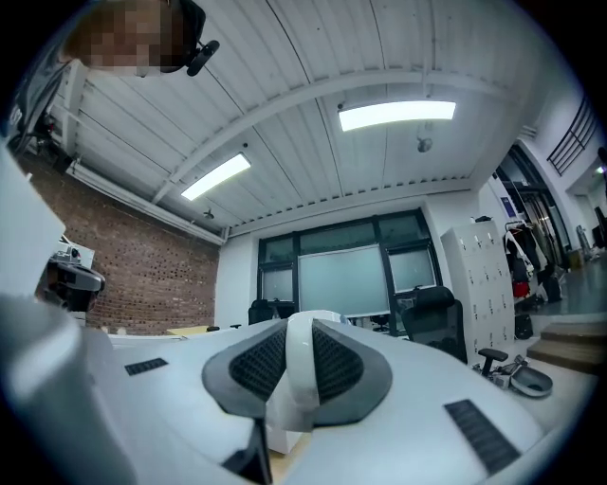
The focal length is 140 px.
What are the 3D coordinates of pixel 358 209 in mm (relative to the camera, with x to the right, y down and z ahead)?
(1054, -725, 2519)

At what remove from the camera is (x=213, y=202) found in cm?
246.8

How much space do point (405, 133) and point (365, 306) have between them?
2715 mm

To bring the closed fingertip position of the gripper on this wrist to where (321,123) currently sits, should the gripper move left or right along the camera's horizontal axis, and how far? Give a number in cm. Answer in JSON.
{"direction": "right", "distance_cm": 23.0}

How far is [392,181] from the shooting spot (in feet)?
7.02

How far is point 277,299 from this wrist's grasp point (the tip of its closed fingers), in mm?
3087

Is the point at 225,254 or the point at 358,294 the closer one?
the point at 358,294

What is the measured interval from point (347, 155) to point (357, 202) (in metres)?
0.95

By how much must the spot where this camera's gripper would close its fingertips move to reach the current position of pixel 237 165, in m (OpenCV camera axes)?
(-0.710, -0.993, 1.297)

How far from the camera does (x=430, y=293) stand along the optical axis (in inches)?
34.40

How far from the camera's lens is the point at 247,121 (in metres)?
1.09

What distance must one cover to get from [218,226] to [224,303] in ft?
6.27

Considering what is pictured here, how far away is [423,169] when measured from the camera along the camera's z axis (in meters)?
1.79

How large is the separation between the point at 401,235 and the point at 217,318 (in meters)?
4.47

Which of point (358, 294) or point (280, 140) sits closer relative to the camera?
point (280, 140)

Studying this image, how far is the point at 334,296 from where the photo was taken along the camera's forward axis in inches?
101.39

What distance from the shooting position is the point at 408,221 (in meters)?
2.51

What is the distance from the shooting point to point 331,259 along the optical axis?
282.5cm

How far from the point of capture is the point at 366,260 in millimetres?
2562

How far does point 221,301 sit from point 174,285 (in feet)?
3.70

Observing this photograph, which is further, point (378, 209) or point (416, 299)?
point (378, 209)

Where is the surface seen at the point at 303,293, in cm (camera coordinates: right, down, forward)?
(3.2, 89.5, 280.7)

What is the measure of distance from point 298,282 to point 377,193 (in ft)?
7.55

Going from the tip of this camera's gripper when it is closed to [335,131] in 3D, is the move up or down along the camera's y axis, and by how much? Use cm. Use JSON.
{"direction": "up", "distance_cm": 145.1}

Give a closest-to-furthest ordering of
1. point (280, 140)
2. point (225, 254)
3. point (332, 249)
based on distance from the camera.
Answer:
point (280, 140)
point (332, 249)
point (225, 254)

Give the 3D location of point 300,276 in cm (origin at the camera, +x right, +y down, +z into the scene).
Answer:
(-2.6, 57.1, 293.9)

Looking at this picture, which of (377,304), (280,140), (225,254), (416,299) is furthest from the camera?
(225,254)
